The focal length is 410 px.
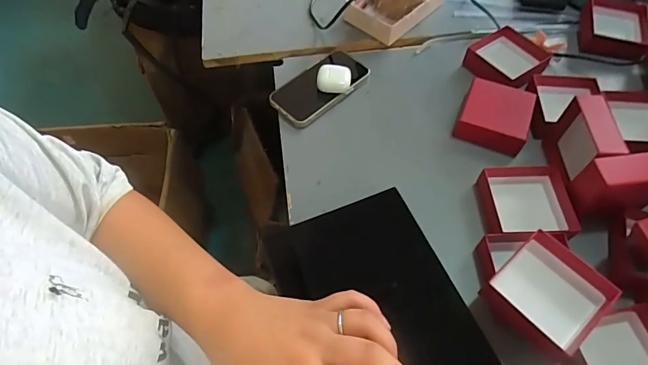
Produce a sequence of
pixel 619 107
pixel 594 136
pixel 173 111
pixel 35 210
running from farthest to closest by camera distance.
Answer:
pixel 173 111 → pixel 619 107 → pixel 594 136 → pixel 35 210

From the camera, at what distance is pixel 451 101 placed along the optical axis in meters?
0.601

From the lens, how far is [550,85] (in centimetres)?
60.1

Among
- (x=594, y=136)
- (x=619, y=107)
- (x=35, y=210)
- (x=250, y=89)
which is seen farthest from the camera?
(x=250, y=89)

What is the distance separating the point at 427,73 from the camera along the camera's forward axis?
2.114 ft

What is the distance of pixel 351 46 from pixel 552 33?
0.350 m

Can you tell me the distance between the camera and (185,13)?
105.7cm

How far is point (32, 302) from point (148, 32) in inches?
40.76

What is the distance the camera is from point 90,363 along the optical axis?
9.26 inches

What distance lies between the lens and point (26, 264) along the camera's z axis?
0.236 metres

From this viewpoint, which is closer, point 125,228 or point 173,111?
point 125,228

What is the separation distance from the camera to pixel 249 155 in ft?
3.524

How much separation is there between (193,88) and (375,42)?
2.474 feet

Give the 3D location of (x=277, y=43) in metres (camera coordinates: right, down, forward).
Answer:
(-0.078, -0.231, 0.684)

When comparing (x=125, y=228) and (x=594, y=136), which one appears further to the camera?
(x=594, y=136)

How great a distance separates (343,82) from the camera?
59.2 centimetres

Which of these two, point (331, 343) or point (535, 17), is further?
point (535, 17)

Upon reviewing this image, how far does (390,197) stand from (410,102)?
20.2cm

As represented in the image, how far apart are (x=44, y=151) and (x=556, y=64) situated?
695 mm

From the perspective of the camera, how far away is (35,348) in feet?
0.707

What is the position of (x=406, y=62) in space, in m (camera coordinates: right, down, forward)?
(0.131, -0.191, 0.653)

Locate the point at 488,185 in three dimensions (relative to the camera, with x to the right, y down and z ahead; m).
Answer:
(0.205, 0.004, 0.510)

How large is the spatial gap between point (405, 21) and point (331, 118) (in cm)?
20.6
